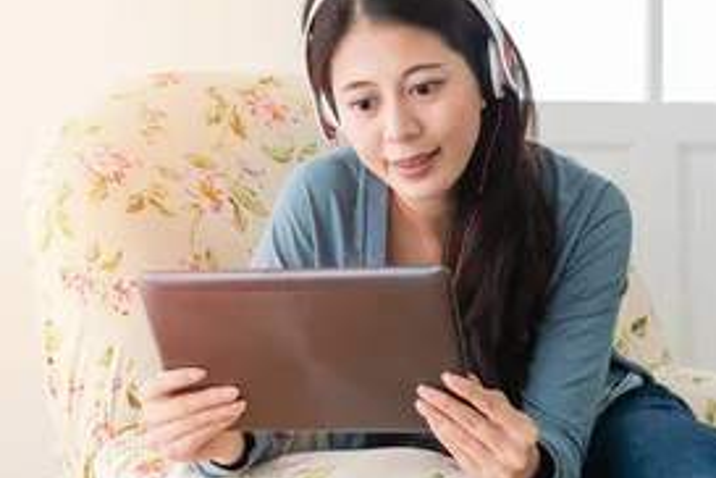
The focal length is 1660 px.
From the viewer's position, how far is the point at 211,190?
6.24ft

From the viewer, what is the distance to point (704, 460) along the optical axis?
4.99 feet

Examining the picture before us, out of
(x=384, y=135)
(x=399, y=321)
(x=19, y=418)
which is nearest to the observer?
(x=399, y=321)

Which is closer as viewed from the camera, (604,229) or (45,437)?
(604,229)

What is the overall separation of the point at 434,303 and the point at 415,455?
0.15 m

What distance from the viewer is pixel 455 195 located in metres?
1.67

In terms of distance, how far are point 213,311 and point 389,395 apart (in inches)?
6.3

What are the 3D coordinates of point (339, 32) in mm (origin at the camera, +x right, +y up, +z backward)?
(-17, 197, -1586)

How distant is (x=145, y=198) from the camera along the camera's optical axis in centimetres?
183

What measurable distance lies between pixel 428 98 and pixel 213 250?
0.39 meters

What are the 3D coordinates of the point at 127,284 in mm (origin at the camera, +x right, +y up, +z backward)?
(-245, -49, -1761)

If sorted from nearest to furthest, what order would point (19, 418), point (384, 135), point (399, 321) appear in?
point (399, 321) → point (384, 135) → point (19, 418)

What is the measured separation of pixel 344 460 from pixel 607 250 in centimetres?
38

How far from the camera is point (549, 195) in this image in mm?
1649

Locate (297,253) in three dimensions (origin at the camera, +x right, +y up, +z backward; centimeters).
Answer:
(-6, -1, -166)

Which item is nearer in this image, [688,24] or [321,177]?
[321,177]

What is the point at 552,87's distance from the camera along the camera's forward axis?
285 cm

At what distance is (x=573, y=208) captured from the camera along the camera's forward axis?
165 centimetres

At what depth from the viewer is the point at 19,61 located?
8.39 ft

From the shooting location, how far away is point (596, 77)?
2863 mm

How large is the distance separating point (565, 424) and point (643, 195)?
1378 millimetres

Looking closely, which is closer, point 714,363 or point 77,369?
point 77,369

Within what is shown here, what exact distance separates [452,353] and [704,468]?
11.9 inches
